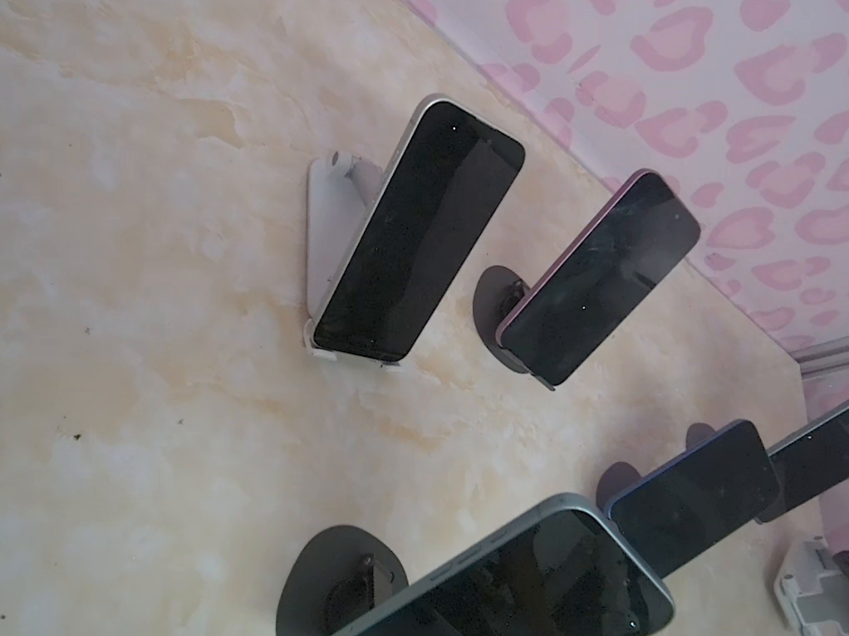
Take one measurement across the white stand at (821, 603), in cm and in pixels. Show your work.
Actual span ≈ 7.1 cm
Edges: (797, 629), (847, 577)
Span in the image = √((847 − 797)² + (629 − 577)²) = 72 px
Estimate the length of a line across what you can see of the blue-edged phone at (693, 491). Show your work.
Actual span ≈ 7.2 cm
Edges: (673, 459), (723, 537)
Span in the image = √((723 − 673)² + (537 − 459)²) = 93 px
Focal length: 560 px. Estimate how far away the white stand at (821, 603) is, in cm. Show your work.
Distance = focal length × actual span ÷ span in the image = 560 × 7.1 ÷ 72 = 55.2 cm
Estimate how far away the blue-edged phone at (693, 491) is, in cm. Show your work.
Distance = focal length × actual span ÷ span in the image = 560 × 7.2 ÷ 93 = 43.4 cm
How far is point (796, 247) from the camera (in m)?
0.68
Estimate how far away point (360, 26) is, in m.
0.45
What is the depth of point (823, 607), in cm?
56.1
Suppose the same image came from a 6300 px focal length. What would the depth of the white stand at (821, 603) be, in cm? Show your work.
Distance = focal length × actual span ÷ span in the image = 6300 × 7.1 ÷ 72 = 621.2 cm
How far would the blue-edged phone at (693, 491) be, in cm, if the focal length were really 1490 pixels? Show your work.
Distance = focal length × actual span ÷ span in the image = 1490 × 7.2 ÷ 93 = 115.4 cm
